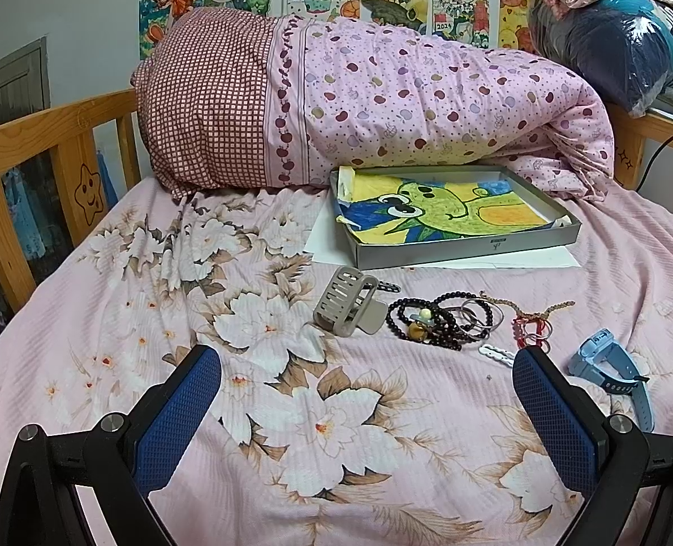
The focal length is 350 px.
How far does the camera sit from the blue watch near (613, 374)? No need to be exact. 23 centimeters.
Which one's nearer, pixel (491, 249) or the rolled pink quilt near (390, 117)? Pixel (491, 249).
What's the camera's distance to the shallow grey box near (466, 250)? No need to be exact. 41 centimeters.
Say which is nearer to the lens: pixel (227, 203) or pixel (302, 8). Pixel (227, 203).
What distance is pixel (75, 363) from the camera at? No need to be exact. 24 centimeters.
